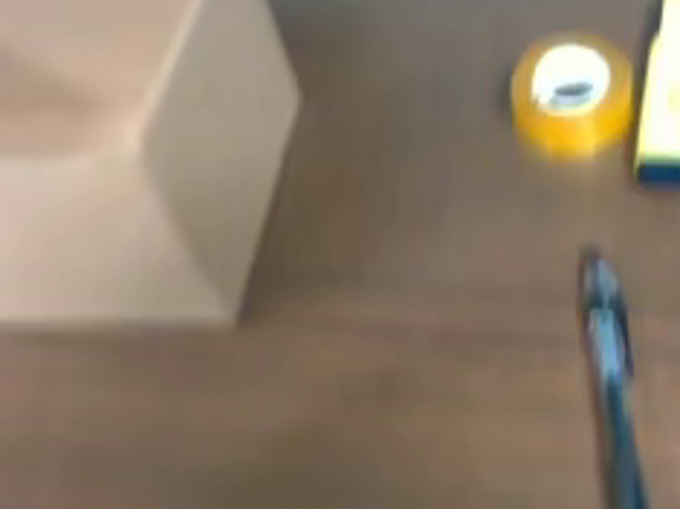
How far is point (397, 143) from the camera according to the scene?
428mm

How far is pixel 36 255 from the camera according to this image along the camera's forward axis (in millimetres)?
365

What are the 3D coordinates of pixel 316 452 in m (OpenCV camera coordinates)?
(-0.007, 0.071, 0.344)

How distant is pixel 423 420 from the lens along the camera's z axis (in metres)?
0.339

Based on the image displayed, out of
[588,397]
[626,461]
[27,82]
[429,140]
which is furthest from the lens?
[27,82]

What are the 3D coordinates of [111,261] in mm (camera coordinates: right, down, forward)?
(-82, 2, 359)

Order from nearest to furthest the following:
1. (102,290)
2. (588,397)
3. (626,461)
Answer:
1. (626,461)
2. (588,397)
3. (102,290)

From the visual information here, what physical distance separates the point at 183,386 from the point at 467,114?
0.569 feet

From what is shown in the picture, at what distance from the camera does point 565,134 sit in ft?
1.298

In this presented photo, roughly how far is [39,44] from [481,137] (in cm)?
21.5

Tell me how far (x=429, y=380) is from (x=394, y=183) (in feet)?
0.333

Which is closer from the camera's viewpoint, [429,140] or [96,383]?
[96,383]

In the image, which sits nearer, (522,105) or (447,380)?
(447,380)

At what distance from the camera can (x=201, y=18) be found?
13.88 inches

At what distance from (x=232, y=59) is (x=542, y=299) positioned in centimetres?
15.5

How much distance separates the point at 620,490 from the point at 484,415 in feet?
0.184

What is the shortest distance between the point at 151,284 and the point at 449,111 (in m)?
0.157

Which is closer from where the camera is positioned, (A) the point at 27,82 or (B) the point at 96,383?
(B) the point at 96,383

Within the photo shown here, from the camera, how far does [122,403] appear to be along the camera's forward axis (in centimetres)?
37.8

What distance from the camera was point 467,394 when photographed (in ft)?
1.120

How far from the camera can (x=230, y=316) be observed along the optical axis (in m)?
0.388

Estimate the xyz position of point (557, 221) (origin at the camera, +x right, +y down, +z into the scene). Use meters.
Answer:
(0.090, -0.014, 0.379)

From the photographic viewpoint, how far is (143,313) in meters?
0.394
